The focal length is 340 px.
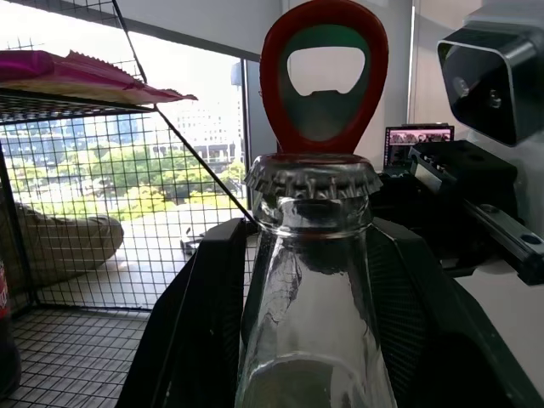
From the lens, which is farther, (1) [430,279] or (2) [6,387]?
(2) [6,387]

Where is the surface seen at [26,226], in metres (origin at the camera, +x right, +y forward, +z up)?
(-0.286, 0.382, -0.028)

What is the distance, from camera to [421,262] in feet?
0.227

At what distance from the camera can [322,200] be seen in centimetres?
7.2

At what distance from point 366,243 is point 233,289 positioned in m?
0.034

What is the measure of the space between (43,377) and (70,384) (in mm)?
27

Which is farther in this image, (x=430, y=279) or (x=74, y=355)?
(x=74, y=355)

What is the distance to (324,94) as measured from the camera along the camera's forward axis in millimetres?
75

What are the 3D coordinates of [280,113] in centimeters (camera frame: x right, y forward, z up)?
(0.2, 7.7, 2.1)

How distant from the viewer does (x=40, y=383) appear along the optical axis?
0.253 m

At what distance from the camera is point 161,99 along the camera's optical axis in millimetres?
260

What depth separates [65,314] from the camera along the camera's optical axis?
355 millimetres

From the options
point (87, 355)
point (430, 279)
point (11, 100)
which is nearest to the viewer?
point (430, 279)

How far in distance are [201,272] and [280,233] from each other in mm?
19

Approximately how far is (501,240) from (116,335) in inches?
12.66

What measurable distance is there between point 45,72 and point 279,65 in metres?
0.135

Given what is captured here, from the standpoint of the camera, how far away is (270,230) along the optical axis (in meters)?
0.076

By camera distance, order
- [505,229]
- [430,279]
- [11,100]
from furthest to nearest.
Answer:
[11,100] → [505,229] → [430,279]

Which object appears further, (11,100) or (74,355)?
(74,355)

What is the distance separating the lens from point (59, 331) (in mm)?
323

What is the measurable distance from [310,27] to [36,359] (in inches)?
13.54

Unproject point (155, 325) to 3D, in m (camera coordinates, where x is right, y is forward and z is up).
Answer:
(-0.022, 0.062, -0.023)

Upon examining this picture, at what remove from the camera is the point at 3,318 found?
225 mm
